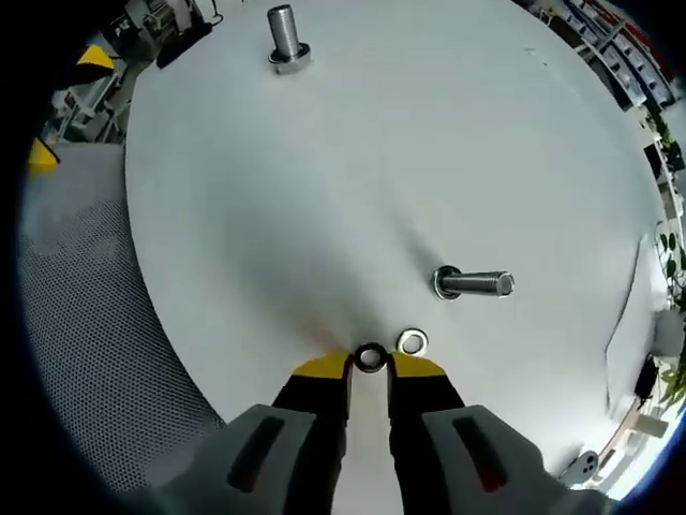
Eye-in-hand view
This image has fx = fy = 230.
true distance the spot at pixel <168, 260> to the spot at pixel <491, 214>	0.233 m.
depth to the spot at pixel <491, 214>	0.134 m.
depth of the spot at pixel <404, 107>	0.140 m.
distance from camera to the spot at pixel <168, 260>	0.124 m.
